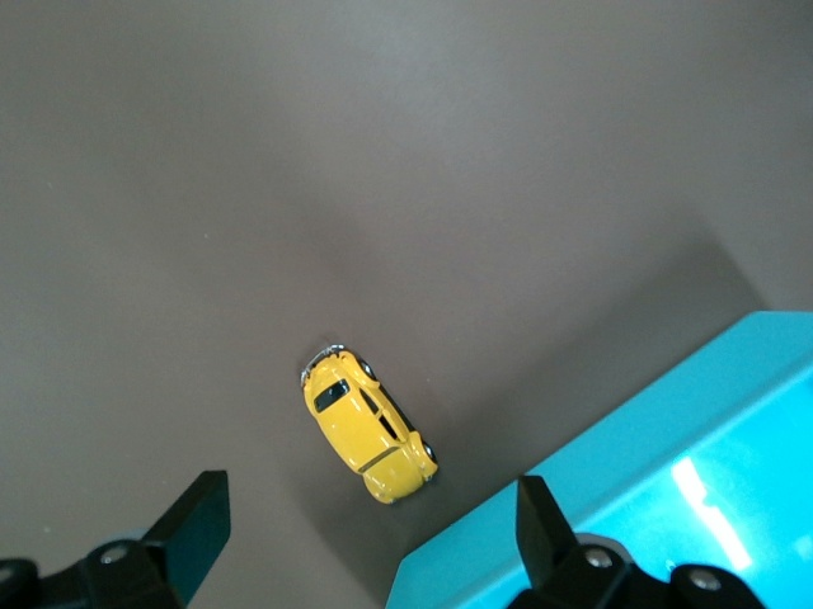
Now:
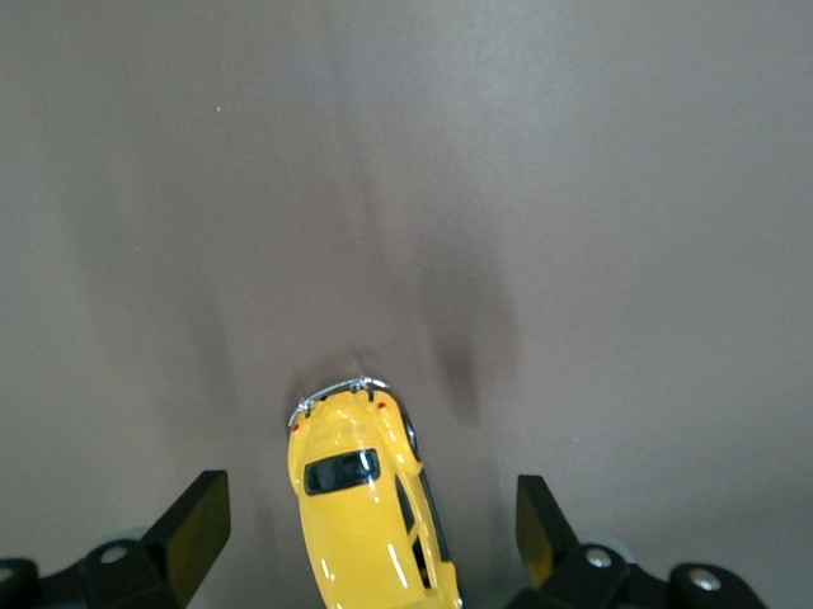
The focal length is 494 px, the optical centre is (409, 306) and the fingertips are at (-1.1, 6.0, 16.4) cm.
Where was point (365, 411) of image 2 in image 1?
[335, 363]
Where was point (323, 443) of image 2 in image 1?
[319, 386]
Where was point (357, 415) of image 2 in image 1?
[332, 366]
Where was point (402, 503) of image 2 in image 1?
[367, 401]
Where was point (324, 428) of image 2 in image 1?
[317, 379]
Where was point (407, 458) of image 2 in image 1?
[366, 380]
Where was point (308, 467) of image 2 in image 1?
[315, 400]
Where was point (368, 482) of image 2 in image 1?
[345, 395]
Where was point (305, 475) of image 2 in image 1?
[315, 404]
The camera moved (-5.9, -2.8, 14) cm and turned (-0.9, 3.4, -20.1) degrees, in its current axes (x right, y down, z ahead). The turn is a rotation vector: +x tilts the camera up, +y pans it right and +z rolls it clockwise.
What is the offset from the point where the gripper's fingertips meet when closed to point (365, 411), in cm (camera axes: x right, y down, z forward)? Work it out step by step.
Same point in image 1: (335, 363)
Lens distortion: small
With the camera's turn undone = (335, 363) rotated by (0.9, -3.4, 20.1) degrees = (291, 322)
Disparity in y = 322 − 411 = -89 px
Pixels from centre = 322 − 306 = 16 px
Depth = (focal length × move down − pixels from centre × move ahead) / disparity = (494 × (-2.8) − 16 × 14) / (-89) = (-1383.2 − 224) / (-89) = -1607.2 / (-89) = 18.1 cm
Right of the camera = (x − centre x) × depth / focal length = (365 − 409) × 18.1 / 494 = -1.6 cm
Down from the camera = (y − centre y) × depth / focal length = (411 − 306) × 18.1 / 494 = 3.8 cm
From the fingertips = (right, down, depth) − fingertips = (-1.6, 3.8, 18.1) − (-1.1, 6.0, 16.4) = (-0.5, -2.2, 1.7) cm
Would closing now pinch that exact spot? no
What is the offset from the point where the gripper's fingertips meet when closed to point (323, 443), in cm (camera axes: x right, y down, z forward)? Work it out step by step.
Same point in image 1: (319, 386)
Lens distortion: small
With the camera's turn undone = (319, 386) rotated by (0.9, -3.4, 20.1) degrees = (268, 338)
Disparity in y = 338 − 443 = -105 px
Pixels from centre = 338 − 306 = 32 px
Depth = (focal length × move down − pixels from centre × move ahead) / disparity = (494 × (-2.8) − 32 × 14) / (-105) = (-1383.2 − 448) / (-105) = -1831.2 / (-105) = 17.4 cm
Right of the camera = (x − centre x) × depth / focal length = (323 − 409) × 17.4 / 494 = -3.0 cm
Down from the camera = (y − centre y) × depth / focal length = (443 − 306) × 17.4 / 494 = 4.8 cm
From the fingertips = (right, down, depth) − fingertips = (-3.0, 4.8, 17.4) − (-1.1, 6.0, 16.4) = (-1.9, -1.2, 1.0) cm
Would closing now pinch that exact spot? maybe
